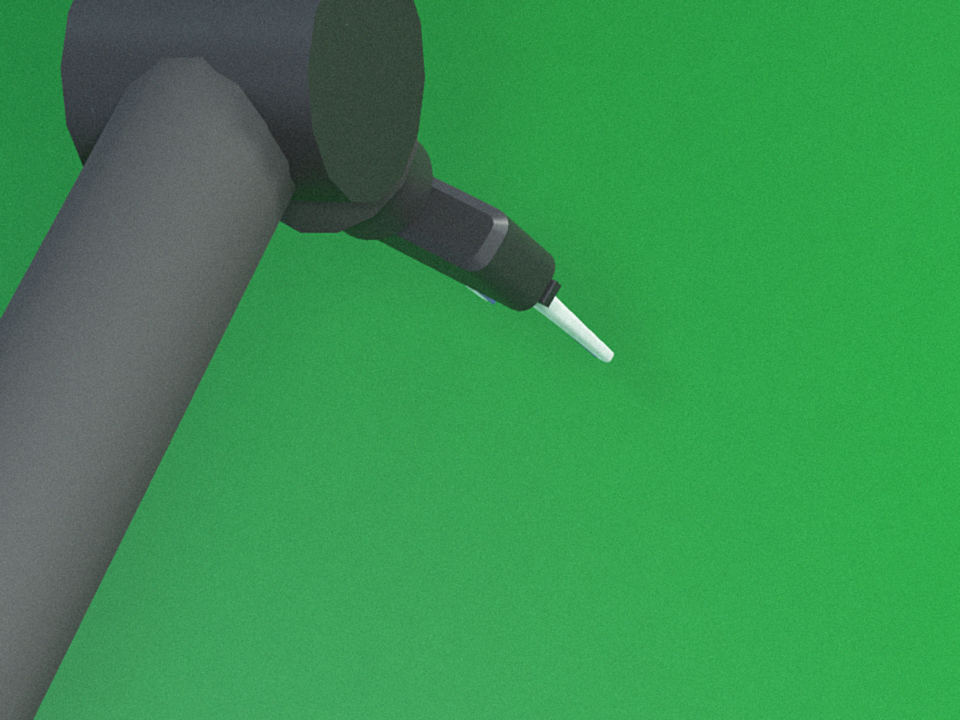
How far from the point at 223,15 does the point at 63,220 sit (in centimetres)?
9.1

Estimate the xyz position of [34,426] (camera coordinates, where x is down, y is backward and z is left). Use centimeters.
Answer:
(2.0, -115.3, 13.7)

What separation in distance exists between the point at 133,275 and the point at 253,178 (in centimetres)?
6.6

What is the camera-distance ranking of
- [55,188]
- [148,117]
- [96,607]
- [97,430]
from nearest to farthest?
[97,430] < [148,117] < [96,607] < [55,188]

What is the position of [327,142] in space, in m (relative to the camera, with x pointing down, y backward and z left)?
(-0.072, -1.250, 0.051)

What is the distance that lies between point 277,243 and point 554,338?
182 mm

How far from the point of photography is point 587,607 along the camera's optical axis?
175.4 centimetres

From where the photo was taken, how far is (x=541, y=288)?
4.604 feet

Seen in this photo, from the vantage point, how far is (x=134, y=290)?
1190 millimetres

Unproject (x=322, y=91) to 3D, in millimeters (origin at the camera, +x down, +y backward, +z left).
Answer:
(-89, -1245, 52)

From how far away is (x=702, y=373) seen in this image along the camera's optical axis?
181.7 centimetres

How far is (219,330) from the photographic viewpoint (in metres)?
1.220

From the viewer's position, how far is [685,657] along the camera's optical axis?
1719mm

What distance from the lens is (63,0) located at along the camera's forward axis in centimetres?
213.2

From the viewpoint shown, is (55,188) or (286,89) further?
(55,188)

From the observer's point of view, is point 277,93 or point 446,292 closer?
point 277,93

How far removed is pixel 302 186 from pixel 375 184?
0.031m

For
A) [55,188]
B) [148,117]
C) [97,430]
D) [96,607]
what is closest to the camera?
[97,430]

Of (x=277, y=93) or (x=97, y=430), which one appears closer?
(x=97, y=430)

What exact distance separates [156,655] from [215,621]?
1.29 inches

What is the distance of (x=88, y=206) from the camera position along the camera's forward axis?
1215mm

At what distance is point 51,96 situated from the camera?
208.7 centimetres

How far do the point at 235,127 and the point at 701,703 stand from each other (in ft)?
1.796
